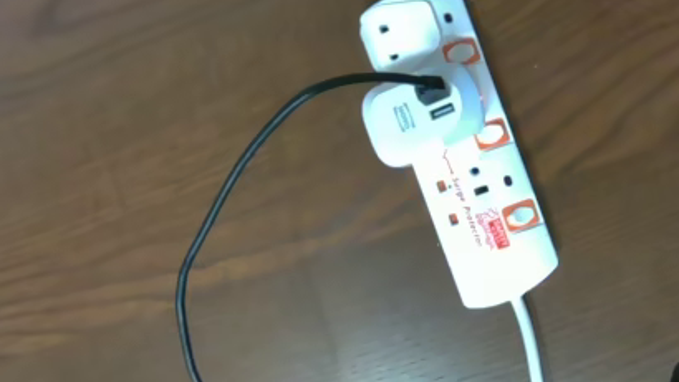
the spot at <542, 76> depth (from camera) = 14 inches
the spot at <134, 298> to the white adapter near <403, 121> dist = 10 inches
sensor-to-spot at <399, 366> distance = 15 inches
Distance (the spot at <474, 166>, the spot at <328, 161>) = 4 inches
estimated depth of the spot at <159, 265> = 17 inches
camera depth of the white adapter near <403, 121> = 13 inches
